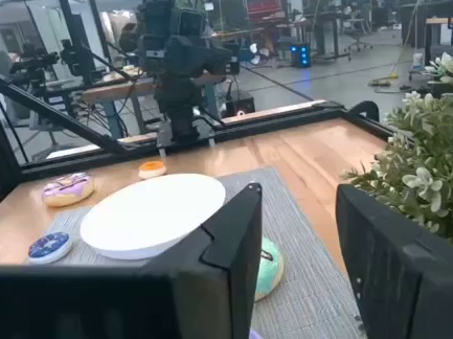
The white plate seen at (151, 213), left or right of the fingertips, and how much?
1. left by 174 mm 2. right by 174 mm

1

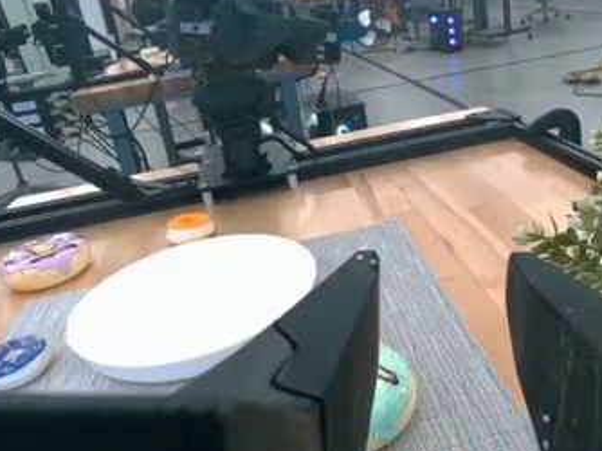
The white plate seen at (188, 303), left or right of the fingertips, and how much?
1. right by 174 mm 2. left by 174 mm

2

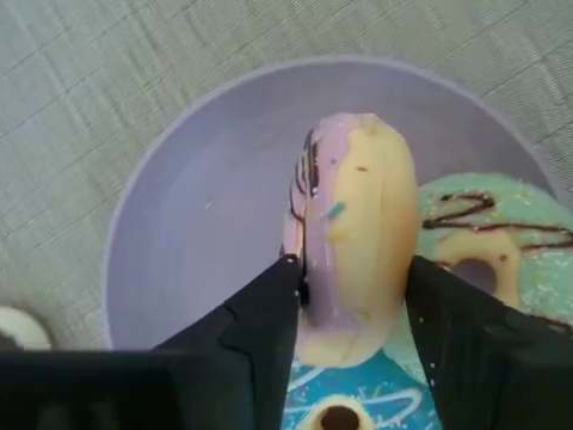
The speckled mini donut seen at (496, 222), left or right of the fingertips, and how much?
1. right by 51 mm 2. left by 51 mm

1

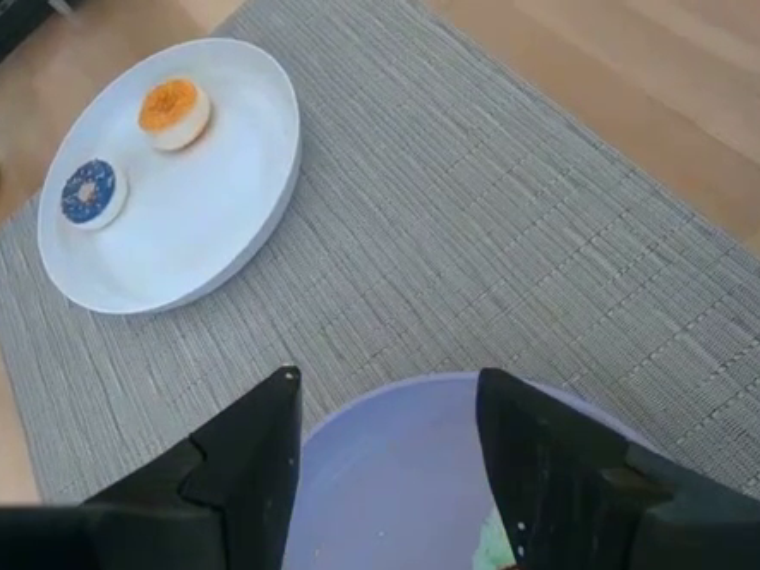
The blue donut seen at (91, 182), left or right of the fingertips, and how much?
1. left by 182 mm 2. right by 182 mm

1

